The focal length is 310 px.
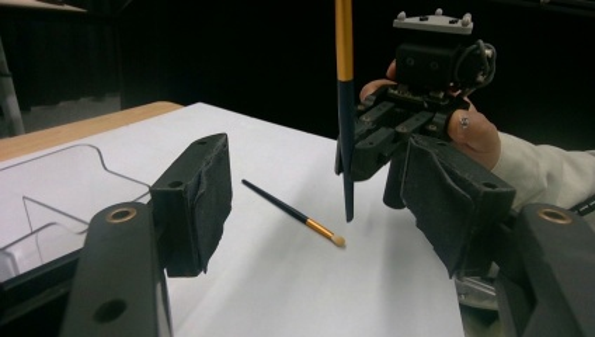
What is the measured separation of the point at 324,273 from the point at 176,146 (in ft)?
1.00

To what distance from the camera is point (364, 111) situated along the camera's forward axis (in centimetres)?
23.3

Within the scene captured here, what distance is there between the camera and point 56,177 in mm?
198

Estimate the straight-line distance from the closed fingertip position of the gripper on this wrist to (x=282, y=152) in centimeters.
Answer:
40.3

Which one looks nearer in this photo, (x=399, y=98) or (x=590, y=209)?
(x=399, y=98)

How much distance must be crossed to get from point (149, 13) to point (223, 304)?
1.41 m

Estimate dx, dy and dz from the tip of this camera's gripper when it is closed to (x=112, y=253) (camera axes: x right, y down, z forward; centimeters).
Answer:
(-4.1, 2.1, -4.9)

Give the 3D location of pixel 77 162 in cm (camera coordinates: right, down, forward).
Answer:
(-15.0, -0.4, 20.6)

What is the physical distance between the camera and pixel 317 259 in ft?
0.98

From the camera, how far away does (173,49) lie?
1292 millimetres

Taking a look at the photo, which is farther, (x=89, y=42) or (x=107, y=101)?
(x=107, y=101)

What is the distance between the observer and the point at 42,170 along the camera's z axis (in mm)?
191

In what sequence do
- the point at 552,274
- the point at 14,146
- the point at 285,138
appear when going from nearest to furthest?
the point at 552,274, the point at 14,146, the point at 285,138

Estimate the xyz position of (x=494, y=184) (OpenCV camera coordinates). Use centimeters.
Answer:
(4.1, 0.3, 6.4)

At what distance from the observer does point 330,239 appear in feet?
1.07

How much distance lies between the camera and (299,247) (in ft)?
1.01

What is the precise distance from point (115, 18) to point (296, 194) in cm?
127.1

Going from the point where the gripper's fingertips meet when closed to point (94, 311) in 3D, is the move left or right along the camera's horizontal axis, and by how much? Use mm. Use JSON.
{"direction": "left", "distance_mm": 36}

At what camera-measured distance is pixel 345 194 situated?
0.648 ft

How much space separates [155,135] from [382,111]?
1.270 feet

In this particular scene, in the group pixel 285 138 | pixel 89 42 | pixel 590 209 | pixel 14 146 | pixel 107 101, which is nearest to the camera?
pixel 590 209

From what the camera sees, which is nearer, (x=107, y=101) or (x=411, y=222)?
(x=411, y=222)

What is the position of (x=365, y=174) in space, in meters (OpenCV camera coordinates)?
(0.040, 0.004, 0.181)

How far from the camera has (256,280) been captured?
0.856ft

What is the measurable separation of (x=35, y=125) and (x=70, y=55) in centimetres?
56.5

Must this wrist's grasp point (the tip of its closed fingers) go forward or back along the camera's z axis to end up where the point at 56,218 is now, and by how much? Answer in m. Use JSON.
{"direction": "forward", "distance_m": 0.069}

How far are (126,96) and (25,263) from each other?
1.51m
